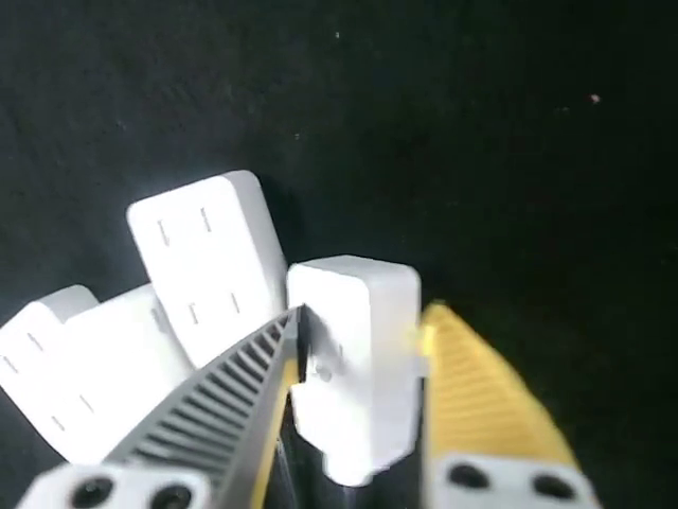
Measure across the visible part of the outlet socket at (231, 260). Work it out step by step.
Actual size ≈ 3.4 cm
Edge pixels: (156, 288), (278, 244)
Size in pixels = √((278 − 156)² + (288 − 244)²) = 130 px
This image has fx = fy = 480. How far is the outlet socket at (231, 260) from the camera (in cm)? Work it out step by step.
Distance = focal length × actual size / size in pixels = 480 × 3.4 / 130 = 12.6 cm
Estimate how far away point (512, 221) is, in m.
0.120
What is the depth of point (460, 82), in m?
0.114
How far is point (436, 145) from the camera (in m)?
0.118
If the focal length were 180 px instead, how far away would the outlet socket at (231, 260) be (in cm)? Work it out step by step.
Distance = focal length × actual size / size in pixels = 180 × 3.4 / 130 = 4.7 cm
